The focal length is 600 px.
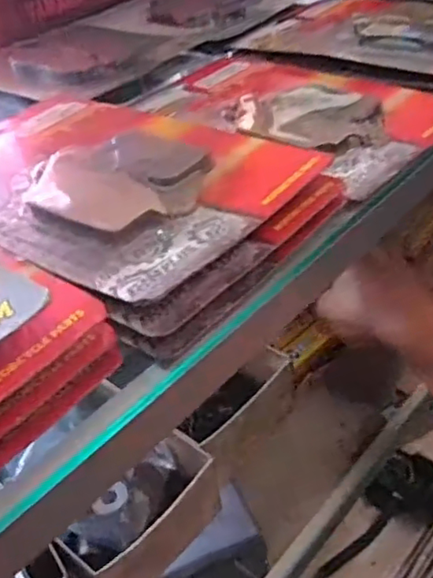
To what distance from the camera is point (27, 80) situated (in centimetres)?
38.1

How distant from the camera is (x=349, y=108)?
319 millimetres

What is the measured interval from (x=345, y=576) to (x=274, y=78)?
46.5 cm

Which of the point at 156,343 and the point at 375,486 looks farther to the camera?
the point at 375,486

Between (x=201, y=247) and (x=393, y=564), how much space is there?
491mm

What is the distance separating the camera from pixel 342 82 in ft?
1.153

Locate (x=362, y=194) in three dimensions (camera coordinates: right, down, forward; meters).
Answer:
(0.062, -0.040, 0.261)

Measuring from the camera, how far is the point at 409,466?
0.610 metres

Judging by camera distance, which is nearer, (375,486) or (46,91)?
(46,91)

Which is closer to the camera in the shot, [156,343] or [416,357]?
[156,343]

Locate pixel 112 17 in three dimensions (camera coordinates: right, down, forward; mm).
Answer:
(-79, -204, 477)

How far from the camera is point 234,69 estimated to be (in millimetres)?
383

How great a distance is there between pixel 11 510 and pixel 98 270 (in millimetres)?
84

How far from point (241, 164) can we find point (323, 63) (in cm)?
15.1

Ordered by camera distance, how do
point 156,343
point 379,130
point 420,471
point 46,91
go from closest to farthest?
1. point 156,343
2. point 379,130
3. point 46,91
4. point 420,471

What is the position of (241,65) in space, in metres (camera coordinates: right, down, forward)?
(0.015, -0.137, 0.387)

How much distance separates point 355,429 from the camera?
688mm

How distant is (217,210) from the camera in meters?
0.230

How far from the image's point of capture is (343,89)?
1.125 ft

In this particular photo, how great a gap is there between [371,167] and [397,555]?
0.447 metres

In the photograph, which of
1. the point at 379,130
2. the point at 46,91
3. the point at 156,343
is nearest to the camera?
the point at 156,343

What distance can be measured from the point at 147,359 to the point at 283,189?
0.087 m

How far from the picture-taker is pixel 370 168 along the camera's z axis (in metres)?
0.277
